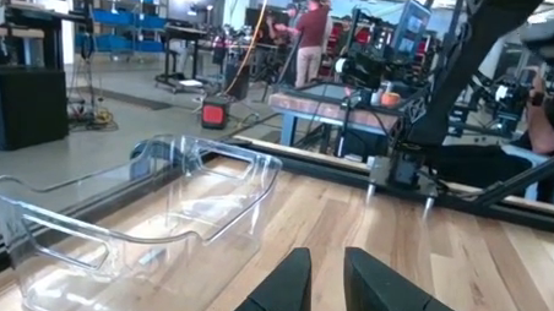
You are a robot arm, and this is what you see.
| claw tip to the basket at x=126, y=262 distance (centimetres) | 22.4 |
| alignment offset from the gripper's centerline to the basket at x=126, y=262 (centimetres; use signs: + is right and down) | -13.3, 8.8 |
